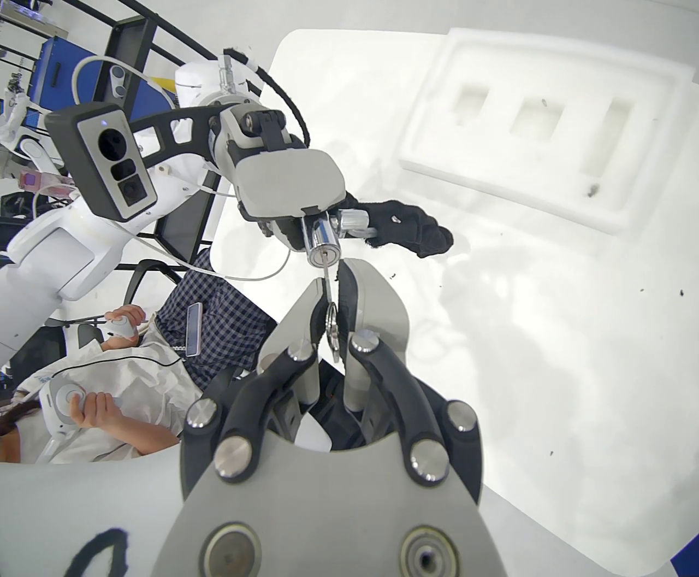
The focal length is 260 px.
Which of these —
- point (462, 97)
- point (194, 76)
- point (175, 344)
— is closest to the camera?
point (194, 76)

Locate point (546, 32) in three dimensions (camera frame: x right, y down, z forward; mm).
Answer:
(704, -835, 785)

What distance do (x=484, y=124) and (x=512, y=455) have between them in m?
0.48

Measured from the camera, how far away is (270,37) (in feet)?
4.49

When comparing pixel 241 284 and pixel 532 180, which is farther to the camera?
pixel 241 284

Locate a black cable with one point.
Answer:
(404, 227)

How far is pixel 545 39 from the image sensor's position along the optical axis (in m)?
0.30

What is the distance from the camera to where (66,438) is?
536 mm

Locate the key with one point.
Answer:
(327, 278)

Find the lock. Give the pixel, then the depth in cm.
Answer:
(323,240), 13.8 cm

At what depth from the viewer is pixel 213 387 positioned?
2.179 ft

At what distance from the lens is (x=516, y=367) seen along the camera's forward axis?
1.177 ft

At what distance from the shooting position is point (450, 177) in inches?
14.99

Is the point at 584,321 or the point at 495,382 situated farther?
the point at 495,382

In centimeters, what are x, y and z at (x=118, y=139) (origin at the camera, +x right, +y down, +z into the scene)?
(-13.8, -8.6, 15.3)

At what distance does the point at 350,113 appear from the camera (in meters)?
0.49

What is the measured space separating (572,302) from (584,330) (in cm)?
3.9

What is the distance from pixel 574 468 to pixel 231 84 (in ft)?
1.99

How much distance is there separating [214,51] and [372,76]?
1.81 m

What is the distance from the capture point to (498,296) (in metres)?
0.37
